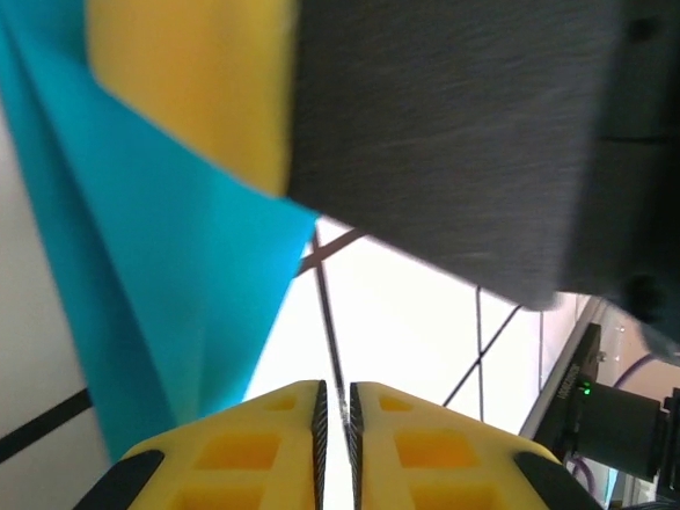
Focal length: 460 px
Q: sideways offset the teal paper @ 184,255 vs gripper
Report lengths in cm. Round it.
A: left by 3
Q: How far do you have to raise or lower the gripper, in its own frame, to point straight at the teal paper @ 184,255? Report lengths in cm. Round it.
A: up by 3
